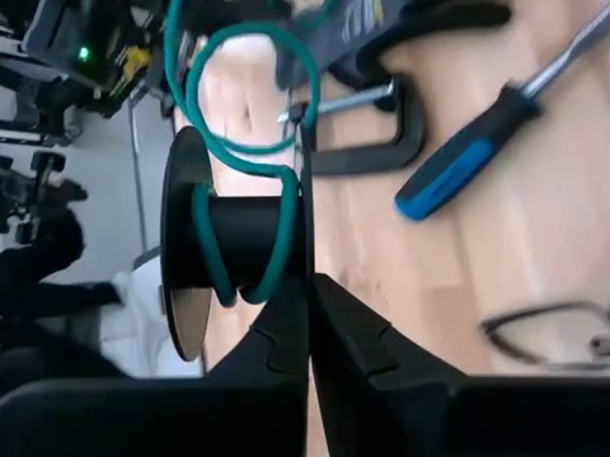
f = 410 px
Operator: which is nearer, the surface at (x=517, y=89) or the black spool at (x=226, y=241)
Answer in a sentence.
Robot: In the comparison between the surface at (x=517, y=89) and the black spool at (x=226, y=241), the closer to the camera is the black spool at (x=226, y=241).
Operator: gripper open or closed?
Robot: Looks mostly closed
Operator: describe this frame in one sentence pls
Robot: A wrist-camera view of a black gripper at a spool wound with teal-green cord, above a light wooden work surface with a blue-and-black handled tool and a black clamp, with a blurry cluttered area off to the left.
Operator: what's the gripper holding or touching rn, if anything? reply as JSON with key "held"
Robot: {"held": "black spool with teal-green cord"}
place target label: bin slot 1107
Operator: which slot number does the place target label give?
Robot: The label gives bin slot 1107.
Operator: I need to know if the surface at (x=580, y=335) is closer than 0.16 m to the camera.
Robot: nope
